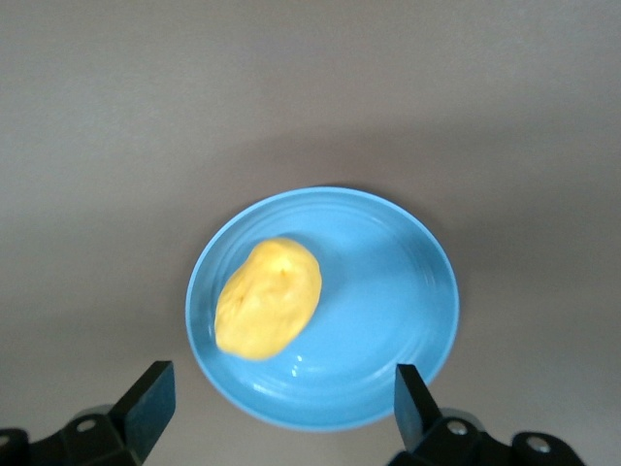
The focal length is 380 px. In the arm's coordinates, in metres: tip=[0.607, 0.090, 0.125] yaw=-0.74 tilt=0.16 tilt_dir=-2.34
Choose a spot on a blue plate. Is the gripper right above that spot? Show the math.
Blue plate: at (386, 311)
Going straight down, the gripper lands at: (295, 293)
Error right in the image ≈ 0.068 m
Error up in the image ≈ -0.034 m
Image right, in the arm's axes = (cos(yaw), sin(yaw)) = (cos(-0.74), sin(-0.74)) = (0.738, -0.674)
Image up, in the arm's axes = (-sin(yaw), cos(yaw)) = (0.674, 0.738)
Move = error right × image right + error up × image up = 0.068 × (0.738, -0.674) + (-0.034) × (0.674, 0.738) = (0.027, -0.071) m
New position = tip + move = (0.607, 0.090) + (0.027, -0.071) = (0.634, 0.019) m
Distance to move = √(0.027² + (-0.071)²) = 0.076 m
Lined up (within 0.02 m)? 0.076 ≥ 0.02, so no
